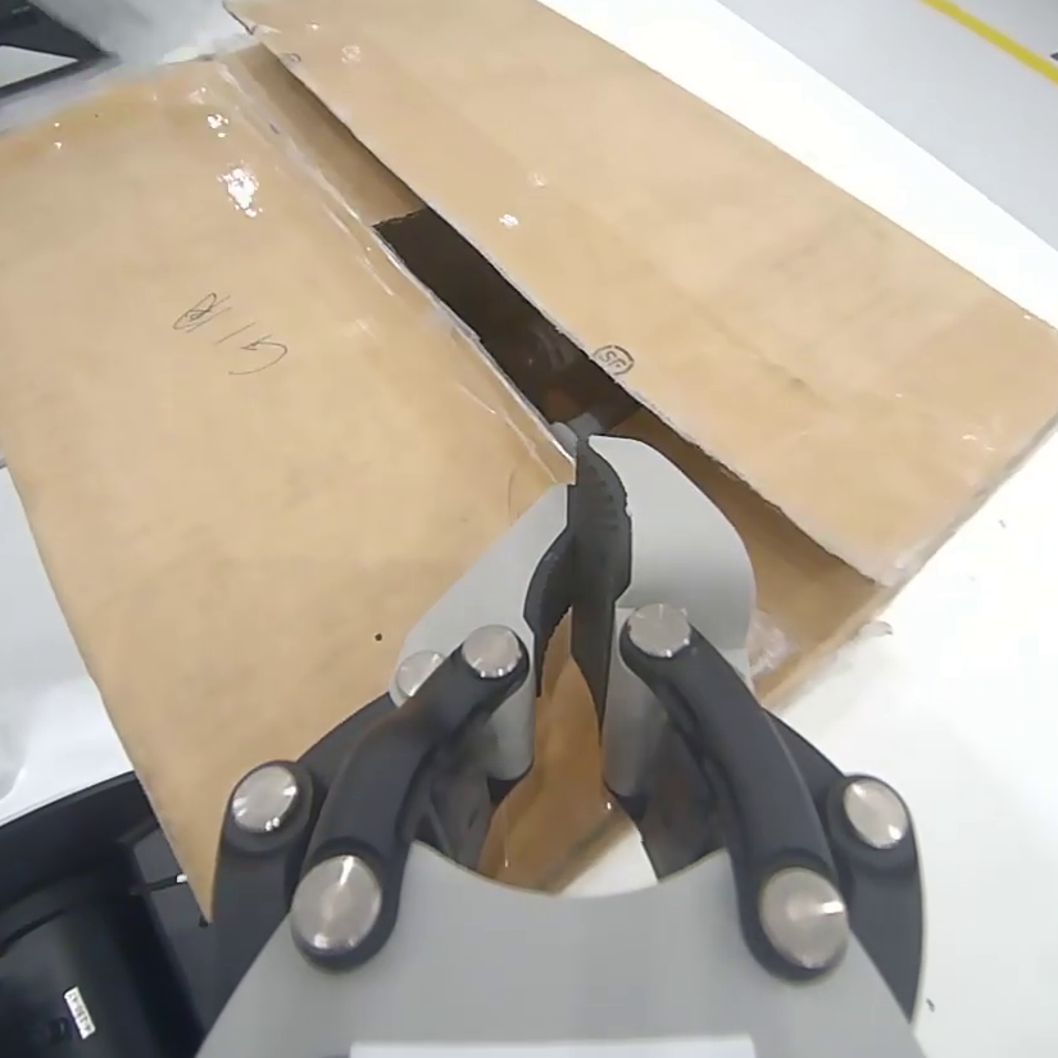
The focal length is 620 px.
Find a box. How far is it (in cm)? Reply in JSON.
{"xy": [280, 308], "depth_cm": 19.1}
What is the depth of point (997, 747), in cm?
27.3
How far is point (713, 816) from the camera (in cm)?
7.2
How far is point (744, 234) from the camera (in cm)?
17.9
